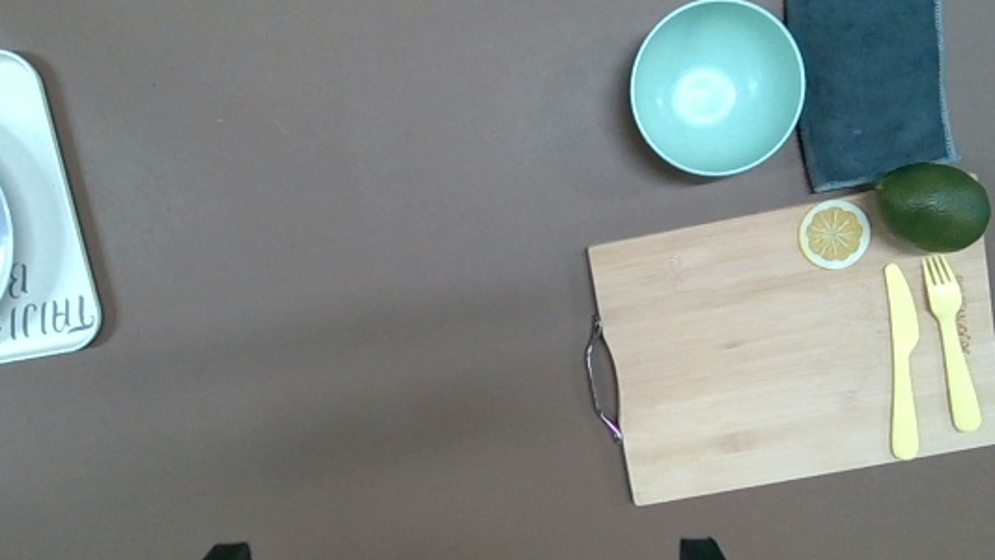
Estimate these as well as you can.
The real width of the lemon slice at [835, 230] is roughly 58 millimetres.
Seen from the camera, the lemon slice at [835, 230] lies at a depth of 602 millimetres.
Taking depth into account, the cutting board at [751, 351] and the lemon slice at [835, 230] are 123 millimetres apart.
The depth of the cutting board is 621 millimetres.
